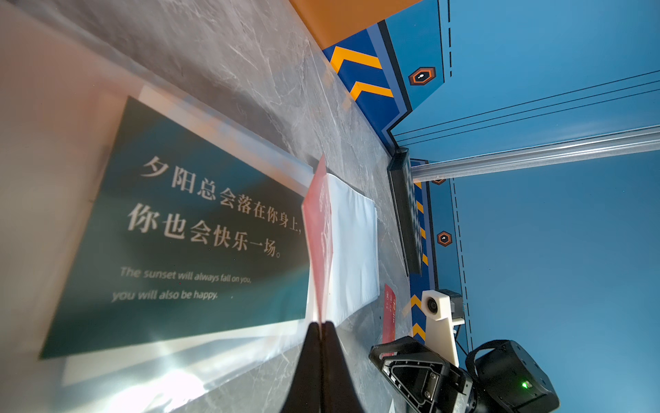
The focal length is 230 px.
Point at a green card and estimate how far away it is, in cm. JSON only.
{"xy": [191, 261], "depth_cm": 11.1}
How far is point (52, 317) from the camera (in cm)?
7.3
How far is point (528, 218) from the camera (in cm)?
66.6
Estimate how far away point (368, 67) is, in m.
0.39
